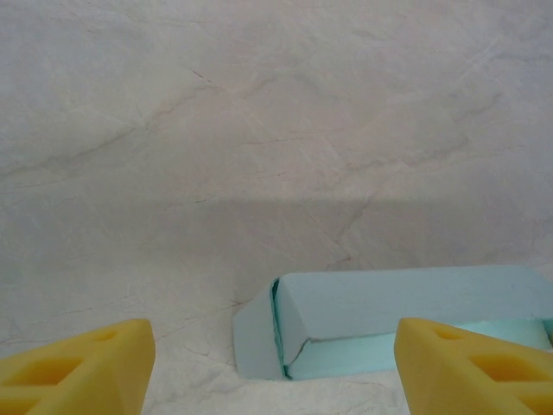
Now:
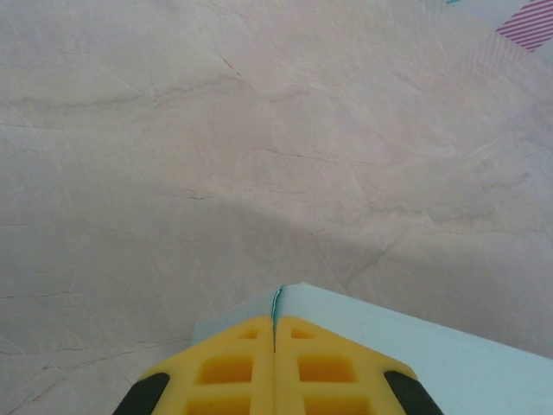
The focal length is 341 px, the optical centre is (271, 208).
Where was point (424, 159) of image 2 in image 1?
[393, 109]
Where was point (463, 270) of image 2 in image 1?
[441, 201]
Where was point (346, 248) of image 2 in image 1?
[333, 209]
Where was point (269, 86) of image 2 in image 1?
[238, 83]
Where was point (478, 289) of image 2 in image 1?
[457, 215]
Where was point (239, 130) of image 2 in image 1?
[222, 133]
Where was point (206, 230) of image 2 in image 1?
[215, 224]
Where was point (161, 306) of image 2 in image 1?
[195, 290]
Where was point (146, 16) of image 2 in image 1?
[118, 53]
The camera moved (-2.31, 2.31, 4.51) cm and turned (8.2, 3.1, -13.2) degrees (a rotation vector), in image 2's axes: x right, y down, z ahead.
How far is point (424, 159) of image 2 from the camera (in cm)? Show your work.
Match in image 1: (393, 109)
Lens distortion: small
With the camera's turn undone = (393, 109) rotated by (-8.2, -3.1, 13.2) degrees = (383, 188)
Disparity in x = 383 − 424 = -41 px
Pixels from centre = 383 − 271 = 112 px
Depth = (focal length × move right − pixels from centre × move ahead) ÷ disparity = (341 × (-2.31) − 112 × 4.51) ÷ (-41) = (-787.71 − 505.12) ÷ (-41) = -1292.83 ÷ (-41) = 31.5 cm
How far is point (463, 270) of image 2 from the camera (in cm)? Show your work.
Match in image 1: (441, 201)
Lens distortion: small
With the camera's turn undone = (441, 201) rotated by (-8.2, -3.1, 13.2) degrees = (413, 286)
Disparity in x = 413 − 463 = -50 px
Pixels from centre = 413 − 271 = 142 px
Depth = (focal length × move right − pixels from centre × move ahead) ÷ disparity = (341 × (-2.31) − 142 × 4.51) ÷ (-50) = (-787.71 − 640.42) ÷ (-50) = -1428.13 ÷ (-50) = 28.6 cm
